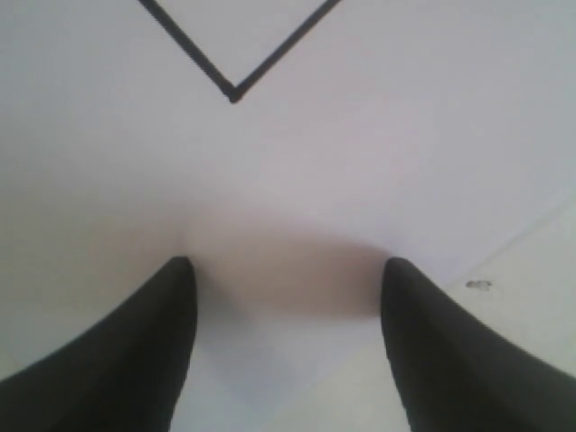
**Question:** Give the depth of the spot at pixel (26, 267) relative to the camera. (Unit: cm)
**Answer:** It's 13.2 cm away.

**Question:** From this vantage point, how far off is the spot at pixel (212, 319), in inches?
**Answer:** The depth is 5.5 in.

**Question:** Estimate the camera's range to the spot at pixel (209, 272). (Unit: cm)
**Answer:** It's roughly 13.5 cm from the lens.

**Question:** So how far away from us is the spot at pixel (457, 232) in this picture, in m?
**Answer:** Somewhere near 0.134 m.

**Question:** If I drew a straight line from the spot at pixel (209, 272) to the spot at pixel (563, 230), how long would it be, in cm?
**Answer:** Straight line: 10.7 cm.

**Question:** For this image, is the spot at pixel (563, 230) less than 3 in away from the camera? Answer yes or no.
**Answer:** No.

